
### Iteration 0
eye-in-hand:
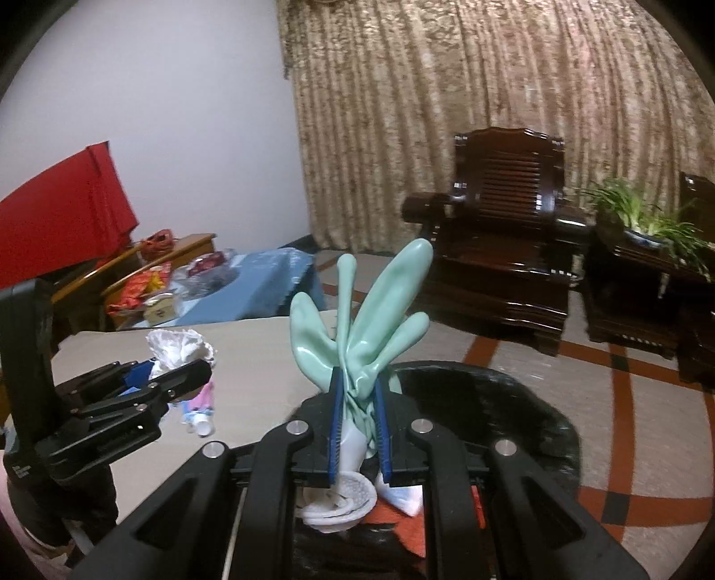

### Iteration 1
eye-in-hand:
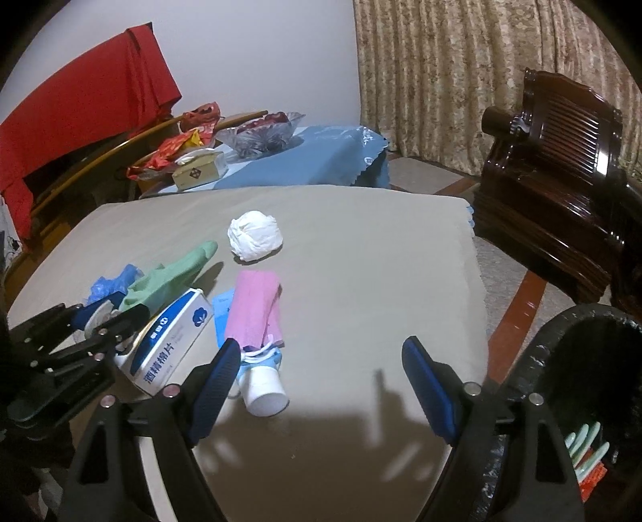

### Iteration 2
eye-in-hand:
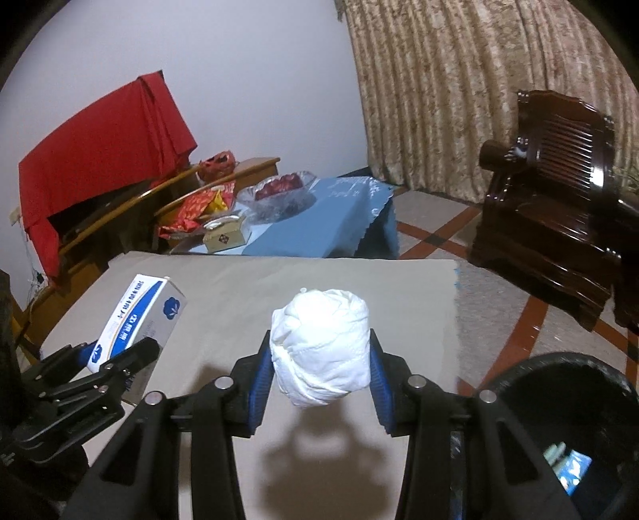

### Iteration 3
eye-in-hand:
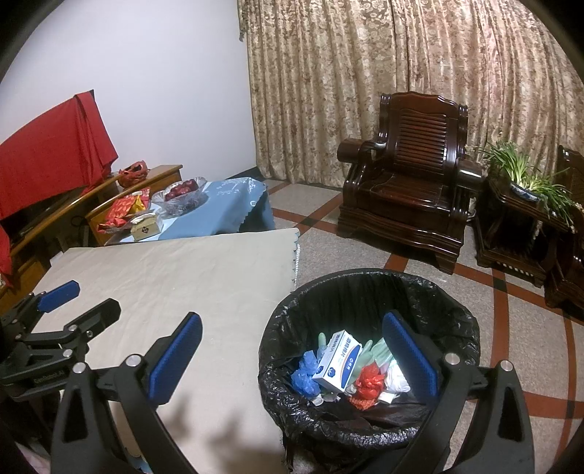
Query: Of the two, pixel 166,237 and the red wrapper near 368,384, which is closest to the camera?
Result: red wrapper near 368,384
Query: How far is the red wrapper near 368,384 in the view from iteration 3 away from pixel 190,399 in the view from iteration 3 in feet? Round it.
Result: 1
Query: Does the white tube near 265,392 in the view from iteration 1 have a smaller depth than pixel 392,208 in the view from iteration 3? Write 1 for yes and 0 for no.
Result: 1
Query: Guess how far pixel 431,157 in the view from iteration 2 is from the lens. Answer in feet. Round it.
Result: 6
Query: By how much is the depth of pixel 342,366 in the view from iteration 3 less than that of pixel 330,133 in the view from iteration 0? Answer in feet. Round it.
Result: 6
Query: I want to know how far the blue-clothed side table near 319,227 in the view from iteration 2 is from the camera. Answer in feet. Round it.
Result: 2
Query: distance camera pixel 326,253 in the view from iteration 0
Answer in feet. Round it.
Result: 9
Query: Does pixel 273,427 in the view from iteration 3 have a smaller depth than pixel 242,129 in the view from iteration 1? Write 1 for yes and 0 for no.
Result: 1
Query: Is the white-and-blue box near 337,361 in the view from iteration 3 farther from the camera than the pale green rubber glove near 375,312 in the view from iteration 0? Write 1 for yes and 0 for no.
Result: 1
